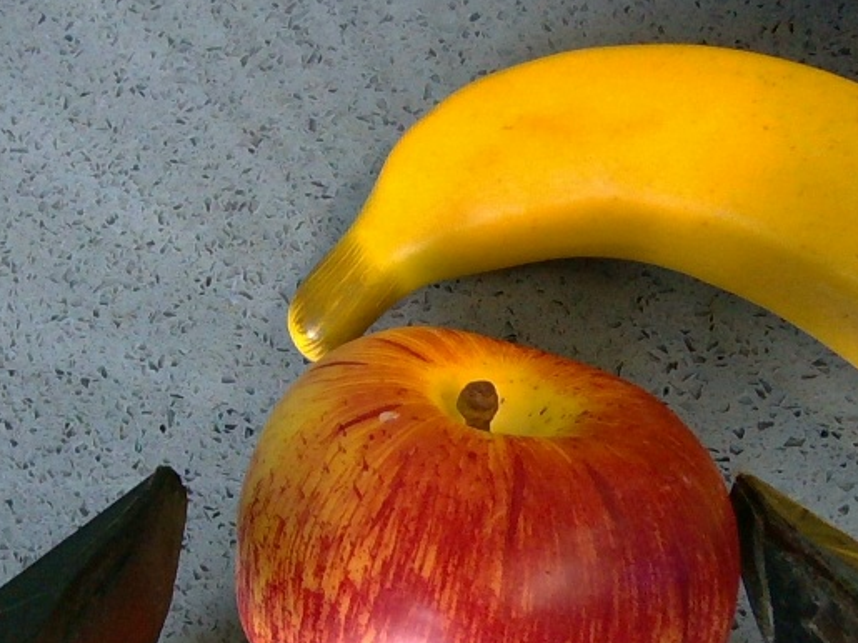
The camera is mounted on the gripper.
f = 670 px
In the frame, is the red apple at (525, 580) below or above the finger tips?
below

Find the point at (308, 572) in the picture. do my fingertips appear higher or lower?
higher

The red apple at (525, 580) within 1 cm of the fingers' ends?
no

